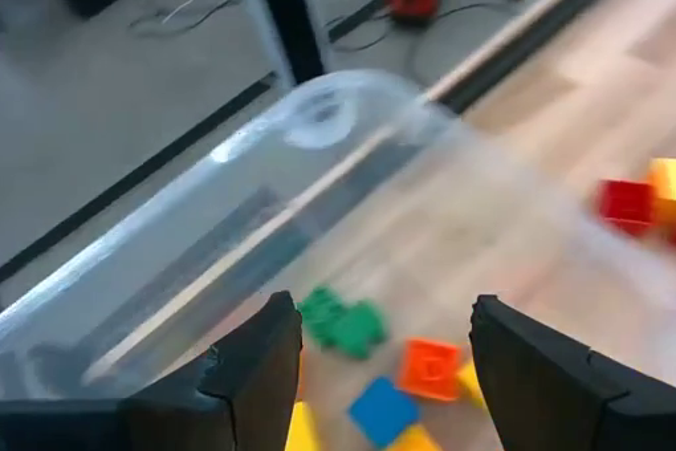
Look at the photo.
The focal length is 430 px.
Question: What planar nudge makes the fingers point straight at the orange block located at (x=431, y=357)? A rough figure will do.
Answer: Right by 0.04 m, down by 0.10 m.

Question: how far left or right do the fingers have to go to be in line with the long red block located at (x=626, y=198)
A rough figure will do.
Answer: Right by 0.17 m.

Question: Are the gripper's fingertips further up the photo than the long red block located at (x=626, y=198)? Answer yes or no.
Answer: No.

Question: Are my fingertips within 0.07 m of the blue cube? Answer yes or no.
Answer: No.

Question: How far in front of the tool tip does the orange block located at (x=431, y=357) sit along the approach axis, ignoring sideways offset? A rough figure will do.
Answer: 0.12 m.

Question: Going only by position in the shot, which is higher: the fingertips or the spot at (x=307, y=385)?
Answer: The fingertips.

